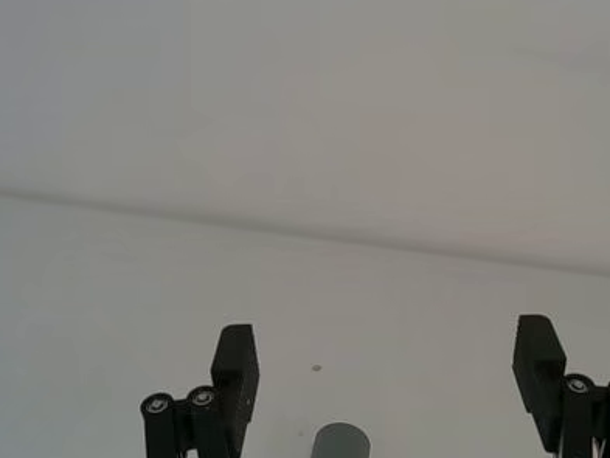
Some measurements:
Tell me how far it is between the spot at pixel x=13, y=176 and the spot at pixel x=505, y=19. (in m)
~0.435 meters
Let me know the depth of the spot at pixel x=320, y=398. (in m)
The spot at pixel x=320, y=398 sits about 0.334 meters away.
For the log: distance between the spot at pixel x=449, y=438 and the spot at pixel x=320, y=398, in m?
Estimated: 0.075 meters.
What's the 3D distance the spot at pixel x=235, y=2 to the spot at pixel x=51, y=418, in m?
0.290 meters or so.
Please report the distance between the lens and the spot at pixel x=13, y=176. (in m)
Estimated at 0.568 meters.
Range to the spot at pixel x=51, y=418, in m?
Close to 0.335 meters.
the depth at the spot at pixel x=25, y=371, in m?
Roughly 0.367 meters.
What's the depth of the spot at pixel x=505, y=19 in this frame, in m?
Estimated at 0.394 meters.
